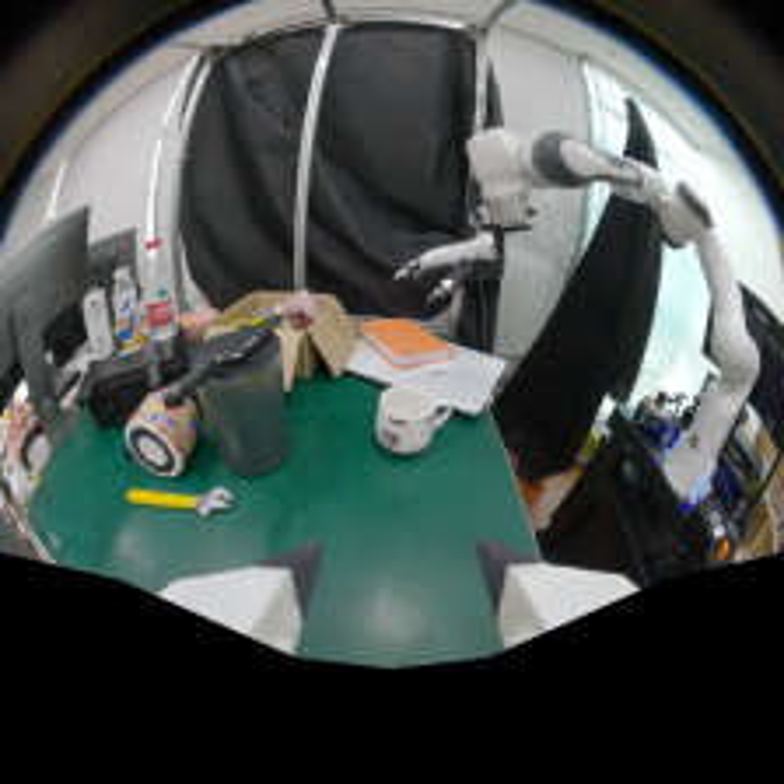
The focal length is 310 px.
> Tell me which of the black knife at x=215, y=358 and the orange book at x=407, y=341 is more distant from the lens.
The orange book.
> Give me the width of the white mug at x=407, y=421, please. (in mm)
Roughly 104 millimetres.
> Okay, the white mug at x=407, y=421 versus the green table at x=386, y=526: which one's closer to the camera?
The green table.
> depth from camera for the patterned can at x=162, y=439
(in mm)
Roughly 335 millimetres.
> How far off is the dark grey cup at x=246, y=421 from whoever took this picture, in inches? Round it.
Roughly 14 inches.
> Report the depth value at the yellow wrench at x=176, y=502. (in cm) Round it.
Roughly 34 centimetres.
